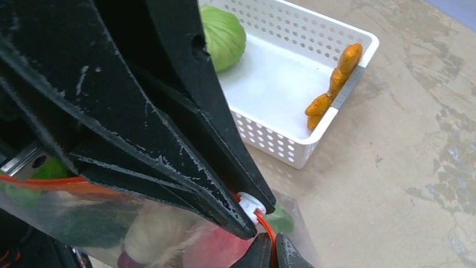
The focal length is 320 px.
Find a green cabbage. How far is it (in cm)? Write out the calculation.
Location: (225, 33)
Opposite edges: (220, 9), (231, 65)
Size in the image = sqrt((231 - 220)^2 + (65 - 9)^2) = 57 px
True size: about 8.0 cm
Depth = focal length * true size / size in the image = 320 * 8.0 / 57 = 44.9 cm
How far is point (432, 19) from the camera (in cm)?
57.7
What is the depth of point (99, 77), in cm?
7.7
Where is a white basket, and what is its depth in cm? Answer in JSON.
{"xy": [276, 80], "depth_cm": 50.1}
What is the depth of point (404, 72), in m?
0.51
